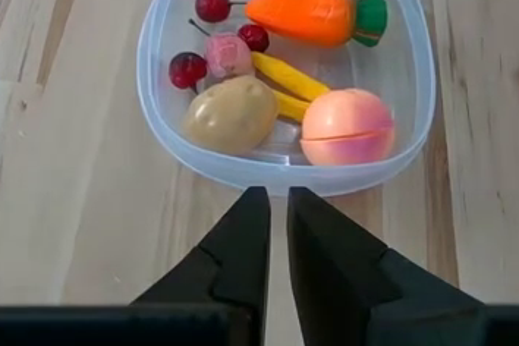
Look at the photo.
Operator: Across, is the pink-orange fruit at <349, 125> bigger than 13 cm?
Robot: no
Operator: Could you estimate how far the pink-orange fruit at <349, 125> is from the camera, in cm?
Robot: 27.0 cm
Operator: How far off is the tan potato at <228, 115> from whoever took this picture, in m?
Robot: 0.272 m
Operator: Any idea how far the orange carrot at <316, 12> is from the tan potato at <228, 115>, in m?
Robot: 0.092 m
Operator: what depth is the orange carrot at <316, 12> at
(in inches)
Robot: 11.9 in
